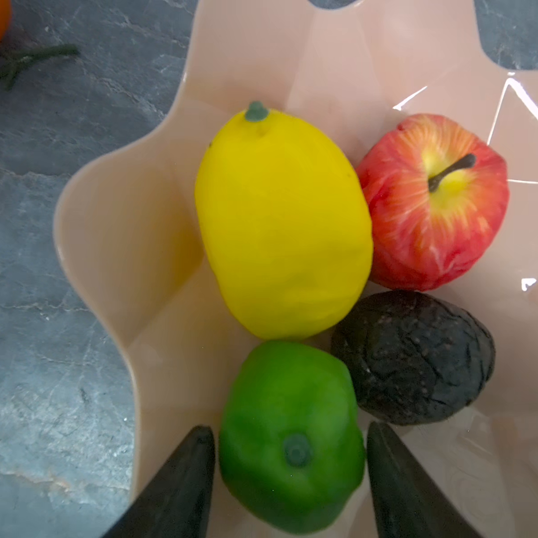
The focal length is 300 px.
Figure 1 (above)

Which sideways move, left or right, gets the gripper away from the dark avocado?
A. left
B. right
A
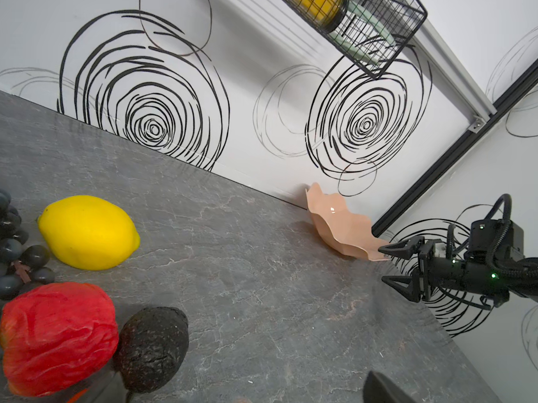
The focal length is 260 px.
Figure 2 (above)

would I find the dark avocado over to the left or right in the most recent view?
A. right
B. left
B
